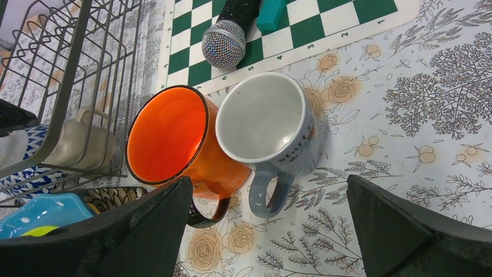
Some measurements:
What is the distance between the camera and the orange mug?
Close to 0.272 meters.
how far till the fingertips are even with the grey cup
The grey cup is 0.087 meters ahead.
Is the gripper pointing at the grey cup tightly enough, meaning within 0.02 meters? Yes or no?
no
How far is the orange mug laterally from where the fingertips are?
Best guess: 0.102 meters left.
